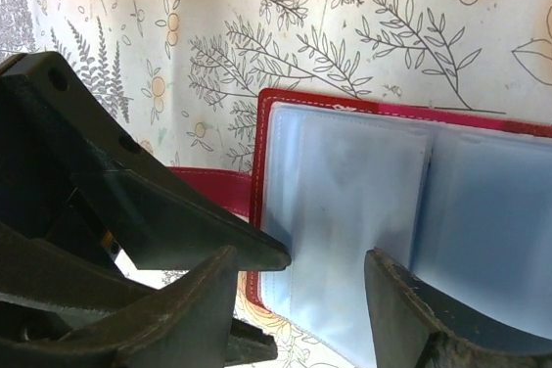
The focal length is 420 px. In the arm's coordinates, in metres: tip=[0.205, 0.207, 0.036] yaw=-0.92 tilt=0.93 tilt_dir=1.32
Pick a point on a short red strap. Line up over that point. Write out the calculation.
Short red strap: at (224, 185)
Where the gripper would land: (337, 243)
Gap right in the image ≈ -0.072 m
Gap up in the image ≈ 0.017 m
Image right, in the arm's axes = (cos(yaw), sin(yaw)) = (cos(-0.92), sin(-0.92)) = (0.606, -0.796)
Image up, in the arm's axes = (-sin(yaw), cos(yaw)) = (0.796, 0.606)
Move = gap right × image right + gap up × image up = -0.072 × (0.606, -0.796) + 0.017 × (0.796, 0.606) = (-0.030, 0.068) m
Target = tip + move = (0.205, 0.207) + (-0.030, 0.068) = (0.175, 0.275) m
Distance to move = √((-0.030)² + 0.068²) = 0.074 m
Already lined up (within 0.02 m)? 0.074 ≥ 0.02, so no
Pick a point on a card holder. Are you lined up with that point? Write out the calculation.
Card holder: at (538, 224)
Where the gripper would land: (337, 243)
Gap right in the image ≈ 0.069 m
Gap up in the image ≈ 0.018 m
Image right, in the arm's axes = (cos(yaw), sin(yaw)) = (cos(-0.92), sin(-0.92)) = (0.606, -0.796)
Image up, in the arm's axes = (-sin(yaw), cos(yaw)) = (0.796, 0.606)
Move = gap right × image right + gap up × image up = 0.069 × (0.606, -0.796) + 0.018 × (0.796, 0.606) = (0.056, -0.044) m
Target = tip + move = (0.205, 0.207) + (0.056, -0.044) = (0.261, 0.163) m
Distance to move = √(0.056² + (-0.044)²) = 0.071 m
Lined up (within 0.02 m)? 0.071 ≥ 0.02, so no
